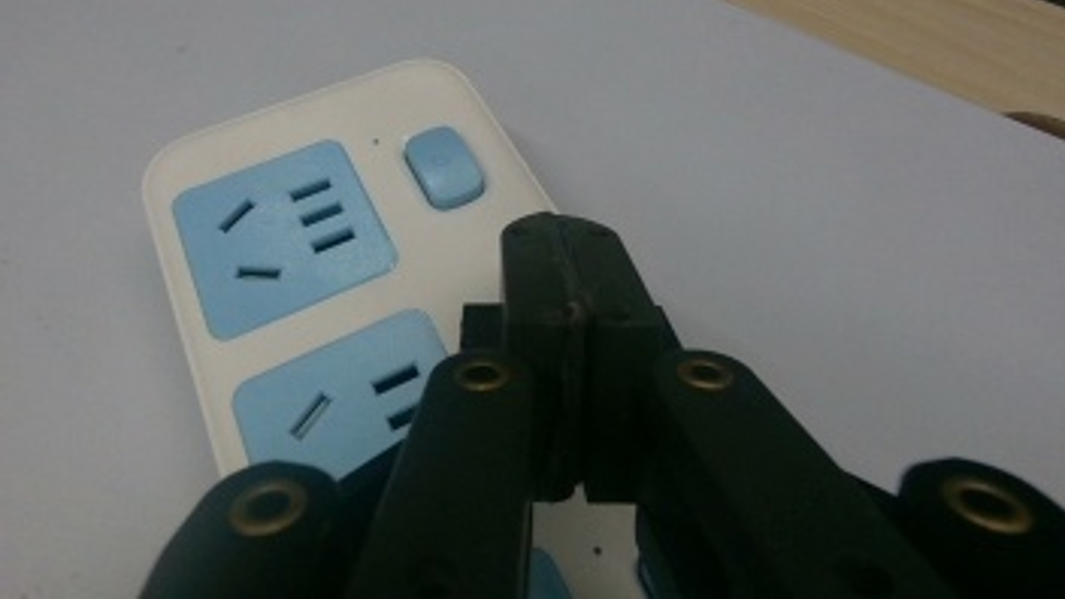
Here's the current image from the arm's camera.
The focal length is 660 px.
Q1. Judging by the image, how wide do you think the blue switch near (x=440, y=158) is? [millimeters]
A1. 11 millimetres

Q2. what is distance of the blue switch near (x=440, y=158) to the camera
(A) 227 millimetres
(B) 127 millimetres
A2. (B)

